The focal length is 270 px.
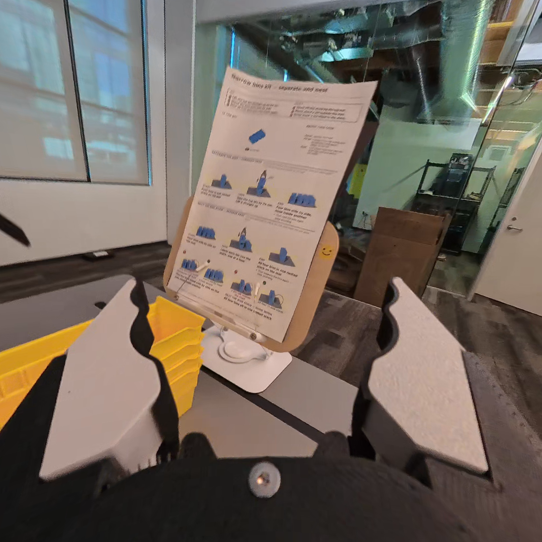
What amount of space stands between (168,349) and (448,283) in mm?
4448

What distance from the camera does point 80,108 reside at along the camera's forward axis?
2666 millimetres

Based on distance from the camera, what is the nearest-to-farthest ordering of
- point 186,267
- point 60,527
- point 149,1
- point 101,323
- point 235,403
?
point 60,527
point 101,323
point 235,403
point 186,267
point 149,1

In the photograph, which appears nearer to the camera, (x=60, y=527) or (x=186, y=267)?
(x=60, y=527)

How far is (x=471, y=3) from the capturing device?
2776 mm

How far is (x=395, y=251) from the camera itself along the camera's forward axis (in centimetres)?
255.0

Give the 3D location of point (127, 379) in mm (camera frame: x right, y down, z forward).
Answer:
(-39, 30, 71)

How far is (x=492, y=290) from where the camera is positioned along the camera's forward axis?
3449 millimetres

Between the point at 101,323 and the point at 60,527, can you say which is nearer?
the point at 60,527

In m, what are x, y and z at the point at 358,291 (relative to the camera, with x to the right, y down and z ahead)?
(0.901, 0.230, 2.814)

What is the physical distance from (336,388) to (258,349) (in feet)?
0.63

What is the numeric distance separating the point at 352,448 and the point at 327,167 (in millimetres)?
462

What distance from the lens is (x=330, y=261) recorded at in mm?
431

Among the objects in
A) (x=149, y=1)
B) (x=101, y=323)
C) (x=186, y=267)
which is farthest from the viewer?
(x=149, y=1)

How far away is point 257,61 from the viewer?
4499 millimetres

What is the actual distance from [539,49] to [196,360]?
4.07m

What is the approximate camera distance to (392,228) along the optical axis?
2527 millimetres

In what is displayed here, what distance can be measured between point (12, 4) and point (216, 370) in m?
3.25

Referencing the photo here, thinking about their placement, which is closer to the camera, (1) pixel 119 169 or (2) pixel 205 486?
(2) pixel 205 486

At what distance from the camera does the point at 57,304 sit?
2.299ft

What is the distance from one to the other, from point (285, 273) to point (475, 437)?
40.2 cm

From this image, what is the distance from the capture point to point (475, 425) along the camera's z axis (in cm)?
6.1

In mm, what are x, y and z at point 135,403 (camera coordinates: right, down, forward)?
(-34, 33, 65)
